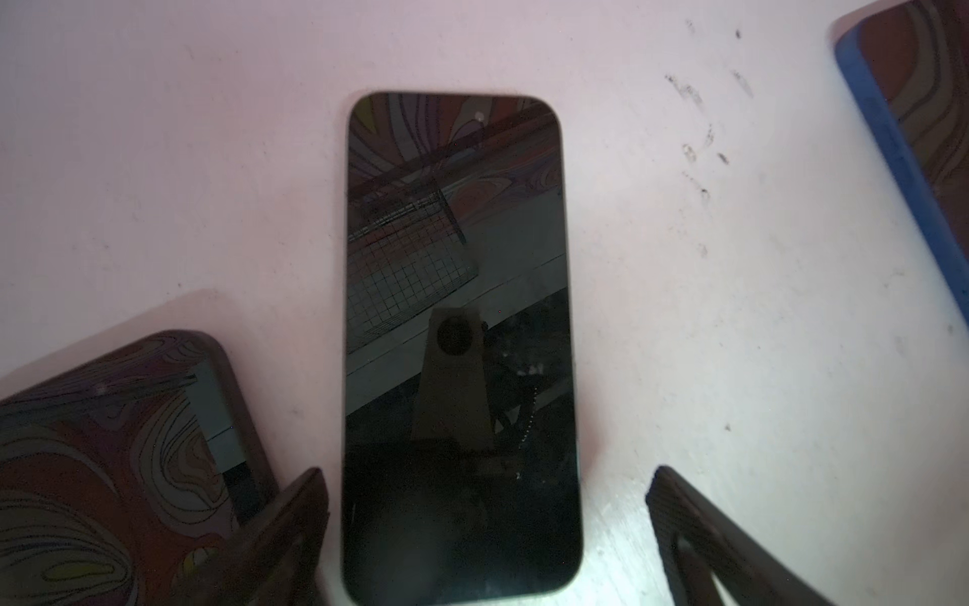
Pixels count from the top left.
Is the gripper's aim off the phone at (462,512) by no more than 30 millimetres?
Yes.
